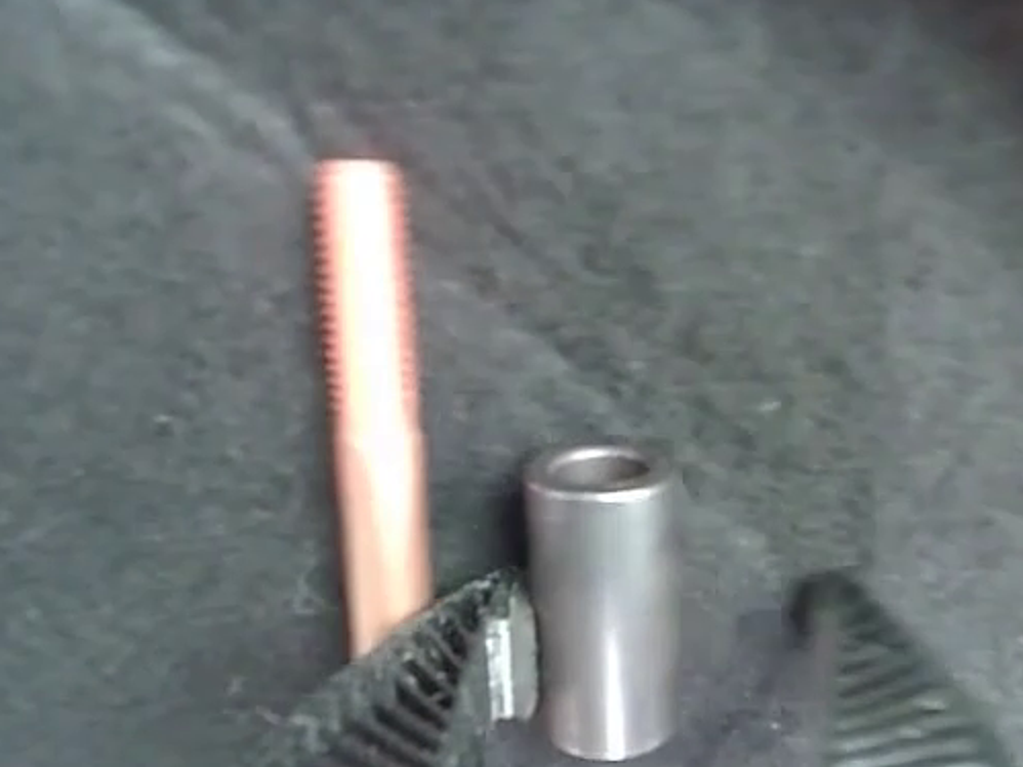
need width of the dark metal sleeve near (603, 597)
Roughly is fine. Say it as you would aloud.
Two centimetres
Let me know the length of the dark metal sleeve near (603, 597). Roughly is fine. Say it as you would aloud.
Four centimetres
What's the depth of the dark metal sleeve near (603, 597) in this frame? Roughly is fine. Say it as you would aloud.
Eleven centimetres
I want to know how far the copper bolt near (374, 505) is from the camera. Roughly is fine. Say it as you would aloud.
Twelve centimetres
